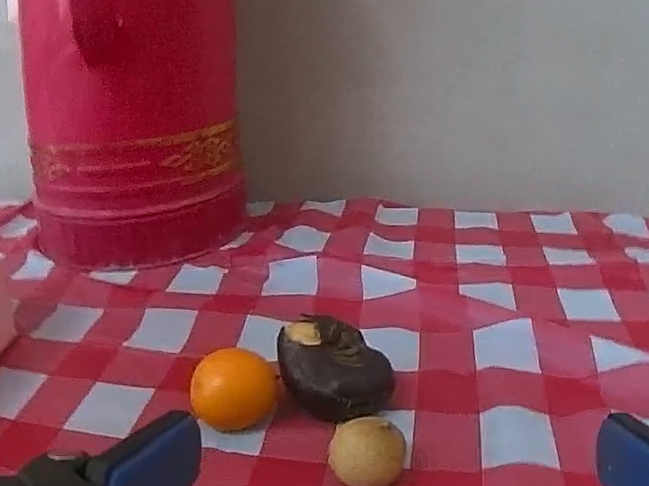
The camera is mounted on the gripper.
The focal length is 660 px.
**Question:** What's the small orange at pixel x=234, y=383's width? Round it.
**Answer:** From the image, the width of the small orange at pixel x=234, y=383 is estimated at 0.03 m.

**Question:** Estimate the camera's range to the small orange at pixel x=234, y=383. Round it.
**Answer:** The depth at the small orange at pixel x=234, y=383 is 0.23 m.

